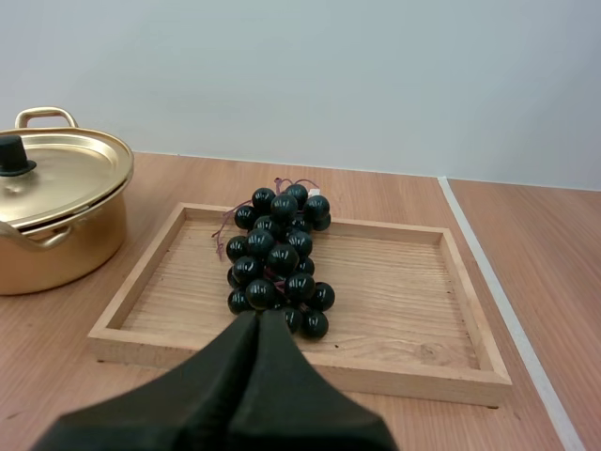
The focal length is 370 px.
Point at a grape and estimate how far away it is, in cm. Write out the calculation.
Location: (277, 259)
Edges: (274, 272), (291, 247)
Size in the image = sqrt((291 - 274)**2 + (272 - 247)**2) = 30 px
Actual size ~ 2.1 cm
Distance from the camera = focal length * actual size / size in the image = 370 * 2.1 / 30 = 25.9 cm
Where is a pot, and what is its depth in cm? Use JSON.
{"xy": [57, 206], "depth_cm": 25.5}
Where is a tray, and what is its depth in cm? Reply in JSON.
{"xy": [376, 374], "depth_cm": 22.1}
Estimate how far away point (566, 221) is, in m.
0.41
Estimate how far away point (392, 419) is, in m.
0.22
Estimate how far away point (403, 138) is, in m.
0.45
